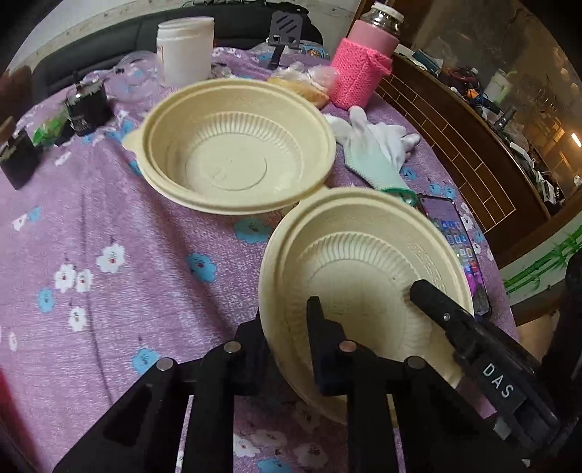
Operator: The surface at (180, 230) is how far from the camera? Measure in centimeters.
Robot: Around 14.4 cm.
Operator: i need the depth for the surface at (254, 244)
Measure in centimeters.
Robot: Maybe 15.5 cm.
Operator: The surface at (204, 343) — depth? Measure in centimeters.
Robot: Somewhere near 10.0 cm.
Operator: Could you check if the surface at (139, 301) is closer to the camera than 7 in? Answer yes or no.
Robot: yes
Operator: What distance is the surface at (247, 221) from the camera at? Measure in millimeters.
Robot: The camera is 162 mm from the surface at (247, 221).
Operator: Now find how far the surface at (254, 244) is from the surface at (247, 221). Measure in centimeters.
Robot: They're about 2.0 cm apart.
